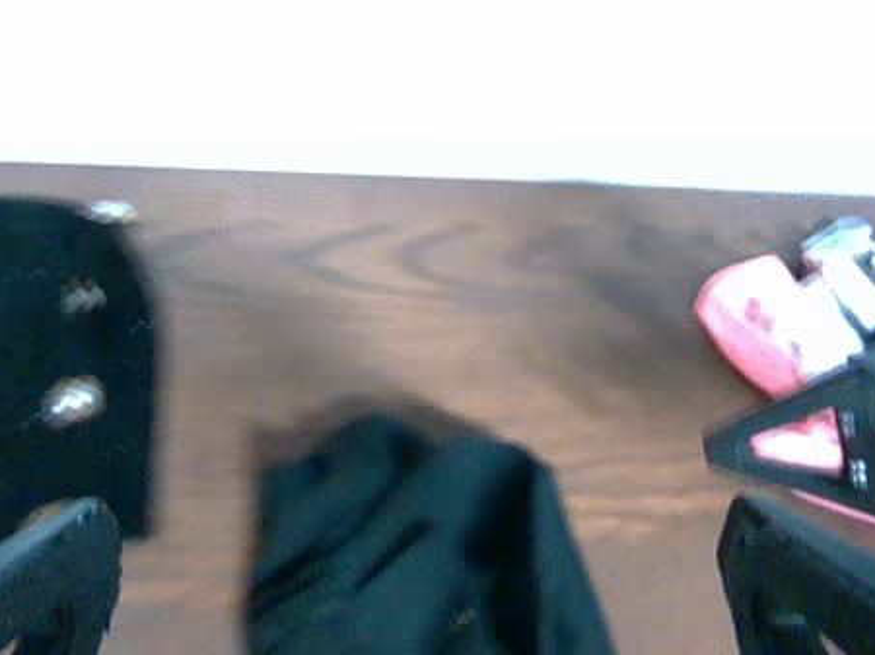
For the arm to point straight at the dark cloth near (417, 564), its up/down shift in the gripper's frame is 22 cm down.
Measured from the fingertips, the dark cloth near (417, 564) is 28 cm away.
